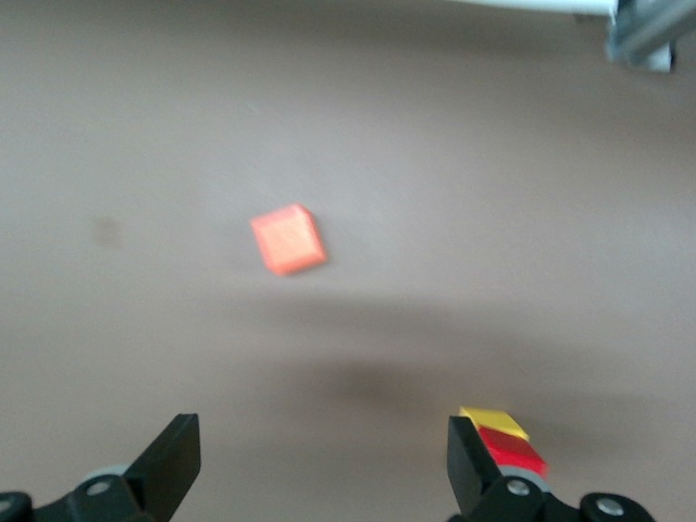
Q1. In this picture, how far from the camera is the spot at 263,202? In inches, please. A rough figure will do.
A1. Its depth is about 17 inches.

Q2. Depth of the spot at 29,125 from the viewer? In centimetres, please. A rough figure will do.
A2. Roughly 42 centimetres from the viewpoint.

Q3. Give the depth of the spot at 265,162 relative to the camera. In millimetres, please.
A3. Roughly 427 millimetres.

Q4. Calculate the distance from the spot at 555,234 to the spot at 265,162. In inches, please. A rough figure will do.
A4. Approximately 12 inches.

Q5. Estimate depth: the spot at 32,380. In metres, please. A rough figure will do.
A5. It's roughly 0.43 metres from the lens.

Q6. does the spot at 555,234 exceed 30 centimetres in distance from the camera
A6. yes

